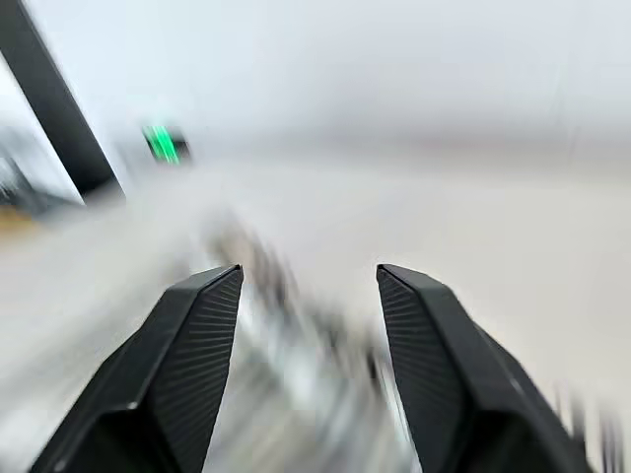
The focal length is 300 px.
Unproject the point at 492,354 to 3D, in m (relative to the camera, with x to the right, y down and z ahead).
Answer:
(0.034, 0.019, 0.058)

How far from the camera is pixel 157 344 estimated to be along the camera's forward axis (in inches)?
2.34

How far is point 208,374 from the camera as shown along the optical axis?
0.241ft

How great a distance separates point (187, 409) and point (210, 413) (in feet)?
0.039

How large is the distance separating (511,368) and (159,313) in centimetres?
7.2

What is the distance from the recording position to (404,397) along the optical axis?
0.255 ft

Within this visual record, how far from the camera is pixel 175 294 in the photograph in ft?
0.236

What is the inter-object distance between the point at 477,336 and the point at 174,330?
0.062 metres

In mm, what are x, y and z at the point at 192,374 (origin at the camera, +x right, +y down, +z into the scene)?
(-26, 26, 66)

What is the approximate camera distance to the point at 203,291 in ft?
0.244

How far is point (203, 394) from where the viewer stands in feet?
0.230

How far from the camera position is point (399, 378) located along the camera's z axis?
8.2 cm

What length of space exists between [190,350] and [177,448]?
1.9cm

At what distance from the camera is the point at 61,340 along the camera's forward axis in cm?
32.3

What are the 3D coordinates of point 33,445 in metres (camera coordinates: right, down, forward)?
(-0.222, 0.151, 0.229)

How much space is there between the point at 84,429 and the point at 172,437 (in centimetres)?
1.6

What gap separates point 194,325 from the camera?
0.068 metres
